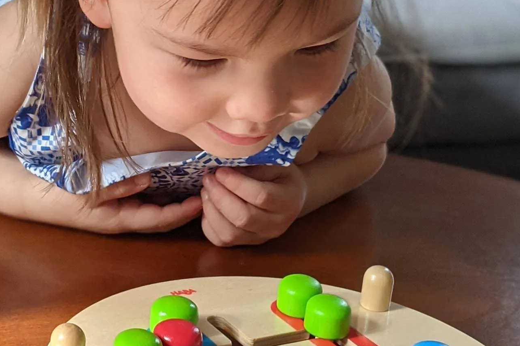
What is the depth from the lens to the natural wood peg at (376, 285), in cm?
64.0
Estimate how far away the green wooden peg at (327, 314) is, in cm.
60.2
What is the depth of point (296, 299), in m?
0.633
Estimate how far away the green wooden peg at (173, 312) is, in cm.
60.0
